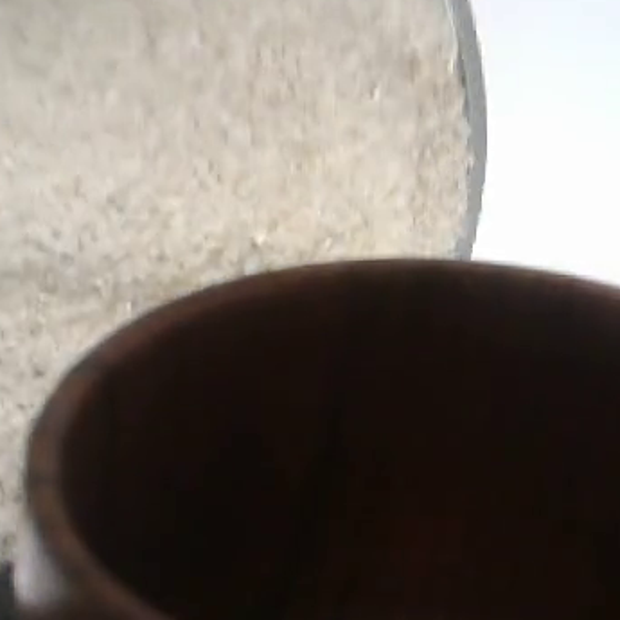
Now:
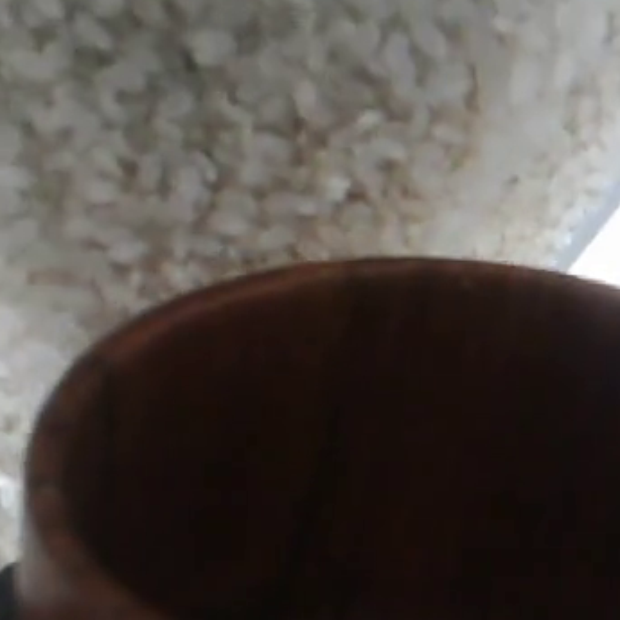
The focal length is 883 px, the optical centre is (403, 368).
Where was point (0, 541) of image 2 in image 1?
hidden
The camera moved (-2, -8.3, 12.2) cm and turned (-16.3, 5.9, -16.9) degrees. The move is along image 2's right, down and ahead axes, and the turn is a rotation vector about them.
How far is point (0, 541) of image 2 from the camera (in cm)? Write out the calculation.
Match in image 1: hidden, so can't triangulate
Estimated depth ≈ 13.5 cm
